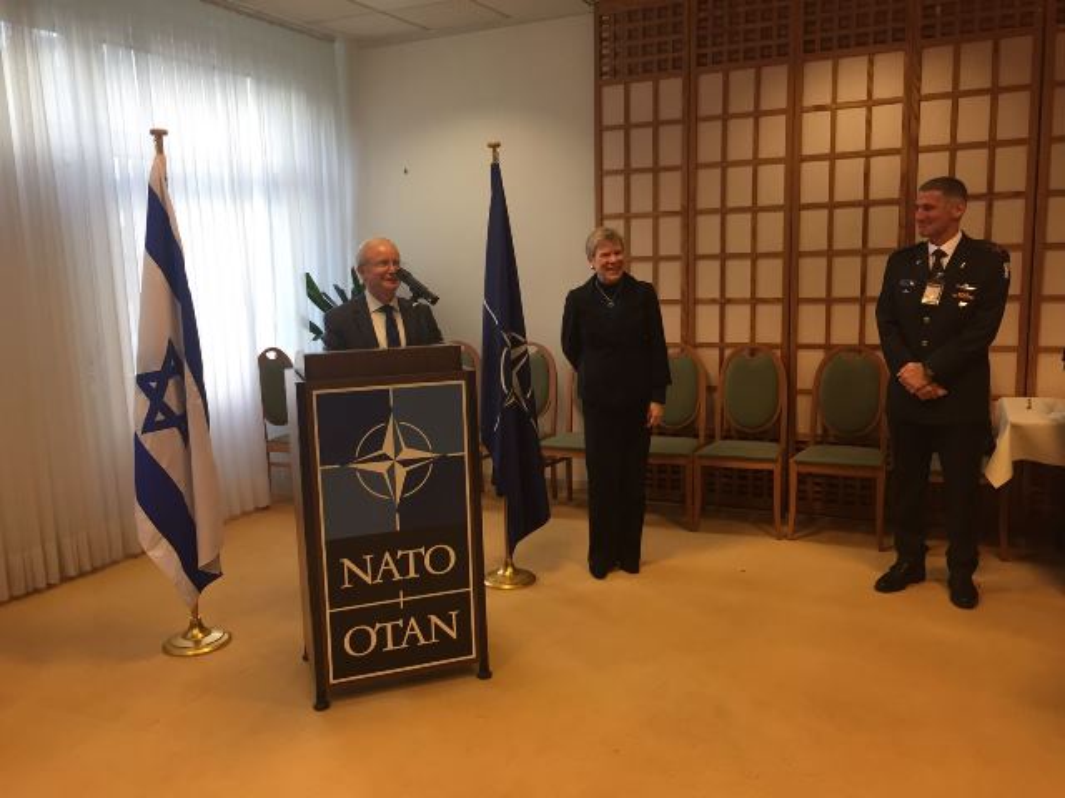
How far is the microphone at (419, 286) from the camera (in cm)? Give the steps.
Edge pixels: (397, 270), (436, 304)
Actual size across the view ≈ 32.5 cm
Size in pixels = √((436 − 397)² + (304 − 270)²) = 52 px
Focal length ≈ 930 px
Depth = focal length × actual size ÷ size in pixels = 930 × 32.5 ÷ 52 = 581.2 cm
